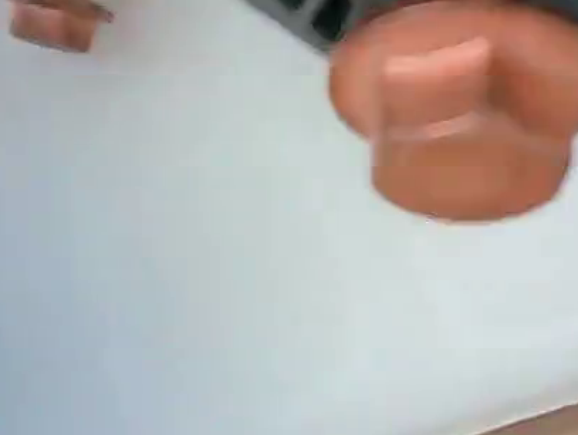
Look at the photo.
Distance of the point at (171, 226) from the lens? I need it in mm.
280 mm
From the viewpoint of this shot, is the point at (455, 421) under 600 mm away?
yes
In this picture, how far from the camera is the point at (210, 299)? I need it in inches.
10.9 in
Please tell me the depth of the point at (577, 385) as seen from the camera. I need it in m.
0.270 m
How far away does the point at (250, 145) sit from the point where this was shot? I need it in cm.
28.3 cm
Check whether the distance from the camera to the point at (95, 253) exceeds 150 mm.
yes
